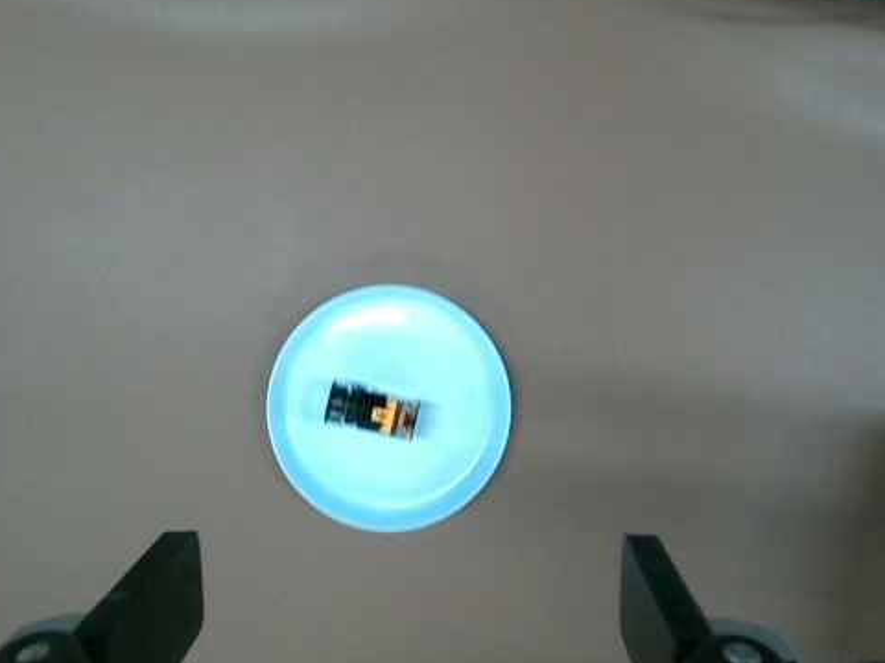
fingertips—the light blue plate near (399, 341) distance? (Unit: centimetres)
The distance from the fingertips to the light blue plate is 40 centimetres.
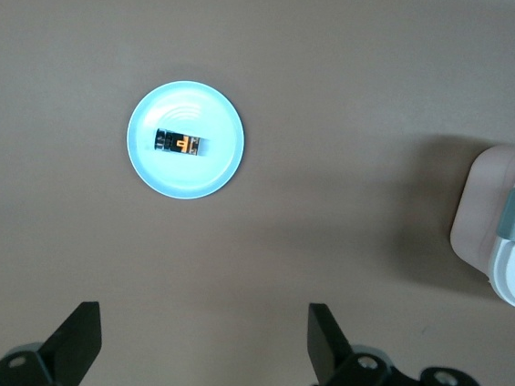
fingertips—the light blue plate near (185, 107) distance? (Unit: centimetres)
The distance from the fingertips to the light blue plate is 45 centimetres.
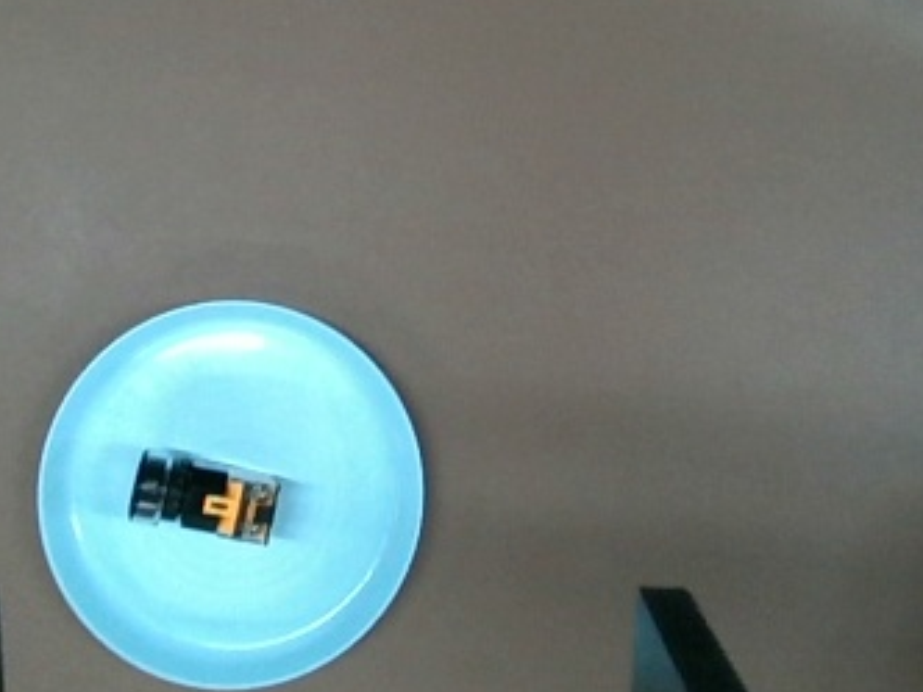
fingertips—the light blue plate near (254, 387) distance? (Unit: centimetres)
The distance from the fingertips to the light blue plate is 38 centimetres.
